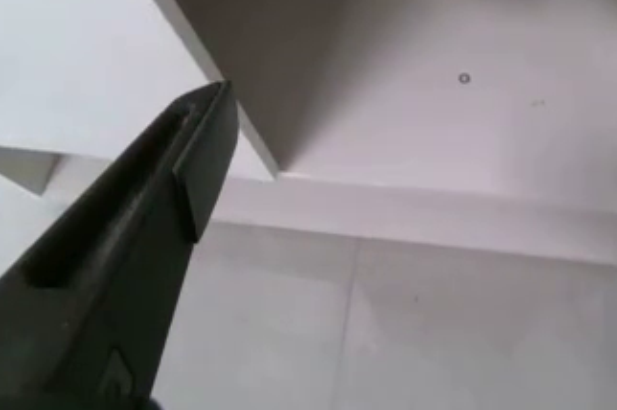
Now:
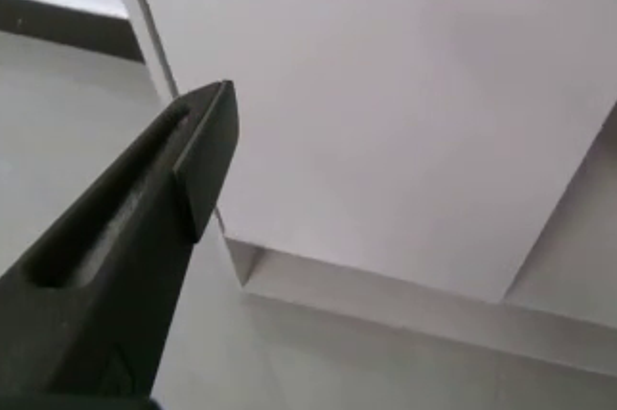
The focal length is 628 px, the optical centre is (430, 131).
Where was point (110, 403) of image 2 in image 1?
on the gripper
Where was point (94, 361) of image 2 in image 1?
on the gripper
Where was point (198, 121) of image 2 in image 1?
on the gripper
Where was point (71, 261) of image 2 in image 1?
on the gripper
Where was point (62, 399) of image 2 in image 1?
on the gripper
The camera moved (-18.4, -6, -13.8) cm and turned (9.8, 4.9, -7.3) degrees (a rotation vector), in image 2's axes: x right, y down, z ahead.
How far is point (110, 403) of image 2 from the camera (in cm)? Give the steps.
In image 1: it moves with the camera, so can't triangulate
Estimated depth ≈ 6.0 cm
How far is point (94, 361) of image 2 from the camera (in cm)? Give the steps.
In image 1: it moves with the camera, so can't triangulate
Estimated depth ≈ 7.3 cm
